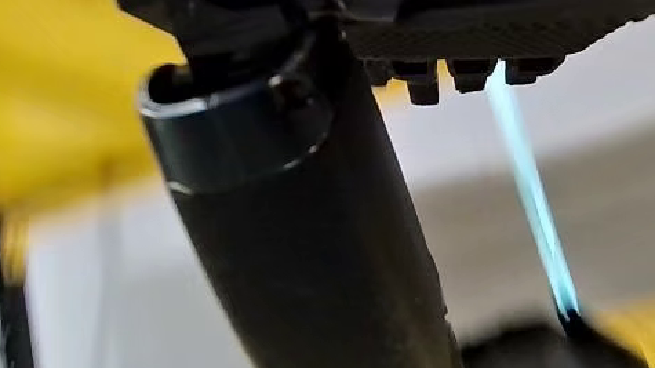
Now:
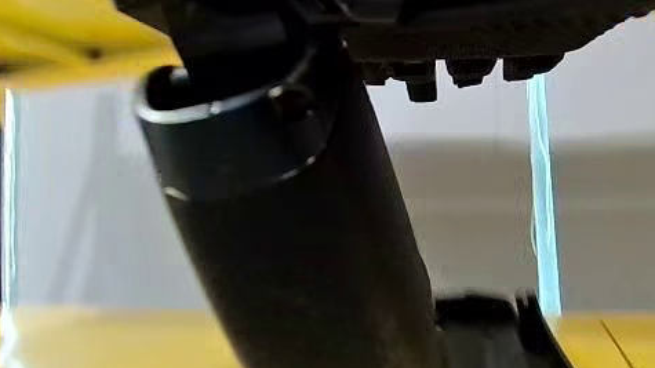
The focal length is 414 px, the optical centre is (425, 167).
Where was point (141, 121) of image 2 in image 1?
on the gripper
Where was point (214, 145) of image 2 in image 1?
on the gripper
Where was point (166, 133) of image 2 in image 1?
on the gripper
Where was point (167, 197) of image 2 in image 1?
on the gripper
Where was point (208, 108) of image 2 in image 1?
on the gripper
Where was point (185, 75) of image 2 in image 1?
on the gripper
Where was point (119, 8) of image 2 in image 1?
on the gripper
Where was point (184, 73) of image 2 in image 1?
on the gripper
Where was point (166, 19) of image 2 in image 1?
on the gripper
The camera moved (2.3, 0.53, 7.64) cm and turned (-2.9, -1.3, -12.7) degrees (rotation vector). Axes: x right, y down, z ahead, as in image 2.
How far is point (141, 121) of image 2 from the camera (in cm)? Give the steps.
In image 1: it moves with the camera, so can't triangulate
Estimated depth ~ 5.7 cm
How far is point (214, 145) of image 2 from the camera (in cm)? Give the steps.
In image 1: it moves with the camera, so can't triangulate
Estimated depth ~ 5.4 cm
